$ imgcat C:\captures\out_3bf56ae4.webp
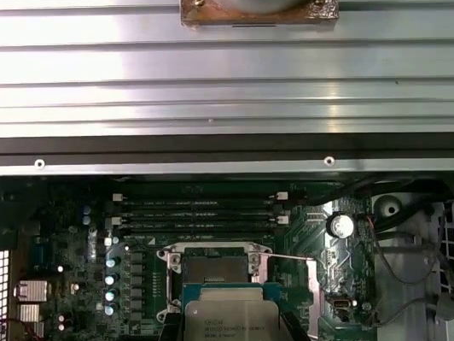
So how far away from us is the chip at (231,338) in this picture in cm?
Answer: Roughly 14.3 cm.
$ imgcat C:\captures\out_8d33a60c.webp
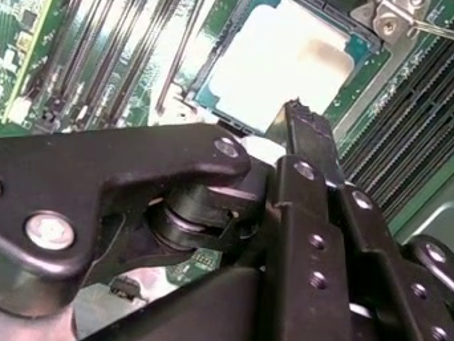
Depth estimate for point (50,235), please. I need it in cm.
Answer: Roughly 7.2 cm.
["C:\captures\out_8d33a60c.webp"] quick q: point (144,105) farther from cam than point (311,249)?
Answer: Yep.
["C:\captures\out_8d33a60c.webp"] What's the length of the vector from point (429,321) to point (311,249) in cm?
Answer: Roughly 2.3 cm.
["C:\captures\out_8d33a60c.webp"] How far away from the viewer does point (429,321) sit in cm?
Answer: Roughly 8.6 cm.
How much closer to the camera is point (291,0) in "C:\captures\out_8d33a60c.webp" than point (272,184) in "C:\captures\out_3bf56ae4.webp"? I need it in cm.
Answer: 12.8 cm.
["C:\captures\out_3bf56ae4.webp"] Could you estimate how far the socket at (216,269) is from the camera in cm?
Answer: Roughly 29.4 cm.
